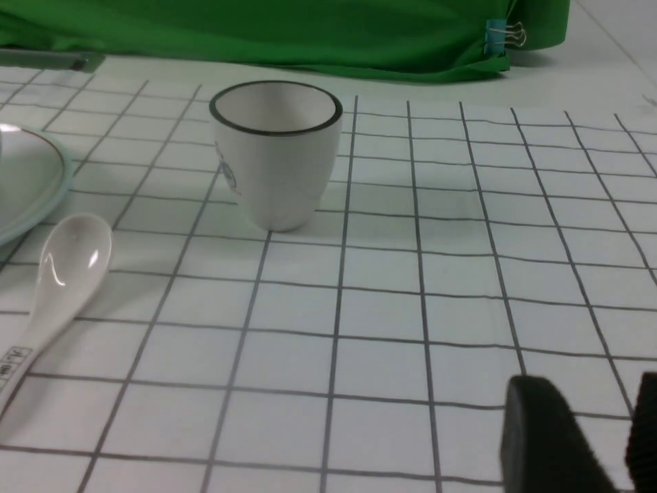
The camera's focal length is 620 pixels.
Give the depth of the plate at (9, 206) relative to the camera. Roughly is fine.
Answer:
Its depth is about 16 inches.
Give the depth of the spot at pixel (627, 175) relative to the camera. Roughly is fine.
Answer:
Its depth is about 19 inches.
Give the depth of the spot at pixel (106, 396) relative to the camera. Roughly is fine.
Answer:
Its depth is about 11 inches.
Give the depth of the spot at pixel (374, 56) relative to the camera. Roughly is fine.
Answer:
Its depth is about 25 inches.
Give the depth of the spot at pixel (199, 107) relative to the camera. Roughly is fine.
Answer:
Its depth is about 22 inches.
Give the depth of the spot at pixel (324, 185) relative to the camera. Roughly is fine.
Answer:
Its depth is about 15 inches.
